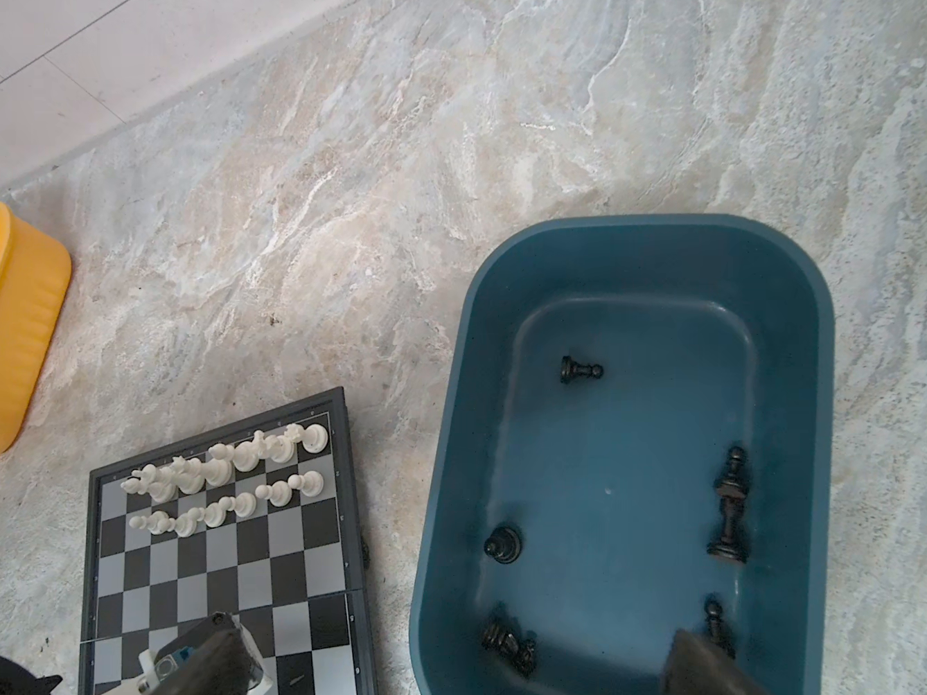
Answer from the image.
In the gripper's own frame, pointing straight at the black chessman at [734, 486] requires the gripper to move down.
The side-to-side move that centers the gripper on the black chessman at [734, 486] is 145 mm right.
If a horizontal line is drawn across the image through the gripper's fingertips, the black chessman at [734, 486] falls above it.
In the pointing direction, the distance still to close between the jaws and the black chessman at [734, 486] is 128 mm.
